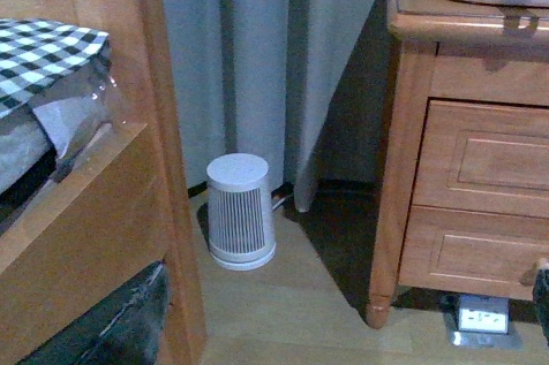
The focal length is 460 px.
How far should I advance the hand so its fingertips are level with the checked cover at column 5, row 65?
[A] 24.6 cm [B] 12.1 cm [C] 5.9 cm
A

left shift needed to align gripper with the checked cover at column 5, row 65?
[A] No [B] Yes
B

